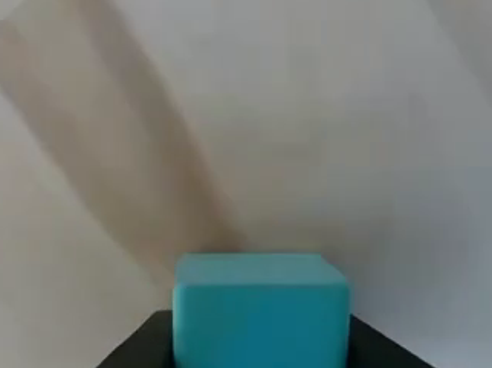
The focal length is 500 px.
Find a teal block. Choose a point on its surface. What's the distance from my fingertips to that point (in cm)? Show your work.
Where the fingertips would meet: at (247, 336), depth ~ 11.0 cm
Teal block: at (262, 304), depth ~ 7.9 cm
Ahead = object depth - fingertip depth = 7.9 - 11.0 = -3.1 cm
Right of the fingertips ~ 0.0 cm
Down from the fingertips ~ -1.0 cm
Straight-line distance = sqrt(ahead**2 + right**2 + down**2) = sqrt((-3.1)**2 + 0.0**2 + (-1.0)**2) = 3.3 cm
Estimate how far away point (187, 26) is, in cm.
10.5
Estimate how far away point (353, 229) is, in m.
0.111
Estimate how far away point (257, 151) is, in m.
0.109
